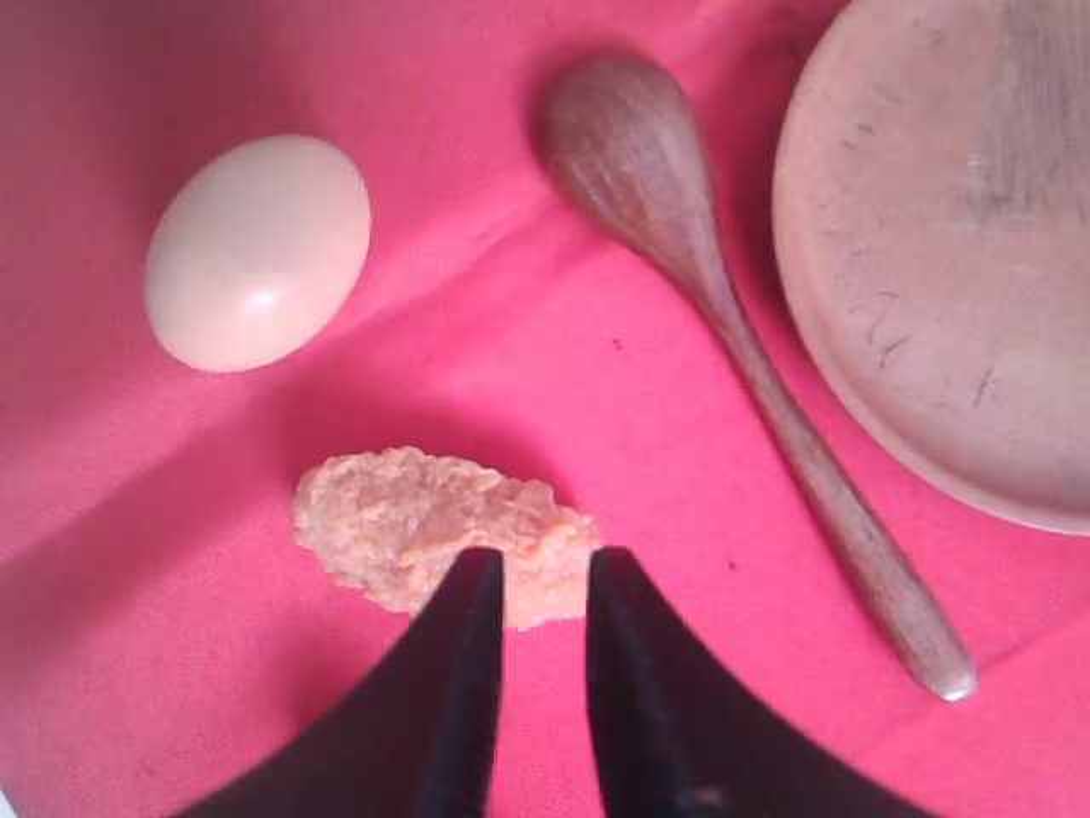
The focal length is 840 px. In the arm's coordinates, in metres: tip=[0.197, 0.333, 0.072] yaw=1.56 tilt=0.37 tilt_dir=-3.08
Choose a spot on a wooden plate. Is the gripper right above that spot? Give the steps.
Wooden plate: pixel (954, 256)
Where the gripper would land: (540, 522)
Error right in the image: about 0.099 m
Error up in the image: about 0.065 m
Image right, in the arm's axes = (cos(yaw), sin(yaw)) = (cos(1.56), sin(1.56)) = (0.011, 1.000)
Image up, in the arm's axes = (-sin(yaw), cos(yaw)) = (-1.000, 0.011)
Move = error right * image right + error up * image up = 0.099 * (0.011, 1.000) + 0.065 * (-1.000, 0.011) = (-0.064, 0.100) m
Goal = tip + move = (0.197, 0.333) + (-0.064, 0.100) = (0.133, 0.433) m
Distance to move = sqrt((-0.064)^2 + 0.100^2) = 0.119 m
Lined up (within 0.02 m)? 0.119 >= 0.02, so no
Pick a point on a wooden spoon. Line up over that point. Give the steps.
Wooden spoon: pixel (733, 326)
Where the gripper would land: (540, 522)
Error right in the image: about 0.047 m
Error up in the image: about 0.047 m
Image right, in the arm's axes = (cos(yaw), sin(yaw)) = (cos(1.56), sin(1.56)) = (0.011, 1.000)
Image up, in the arm's axes = (-sin(yaw), cos(yaw)) = (-1.000, 0.011)
Move = error right * image right + error up * image up = 0.047 * (0.011, 1.000) + 0.047 * (-1.000, 0.011) = (-0.046, 0.048) m
Goal = tip + move = (0.197, 0.333) + (-0.046, 0.048) = (0.151, 0.381) m
Distance to move = sqrt((-0.046)^2 + 0.048^2) = 0.066 m
Lined up to begin with (within 0.02 m)? 0.066 >= 0.02, so no
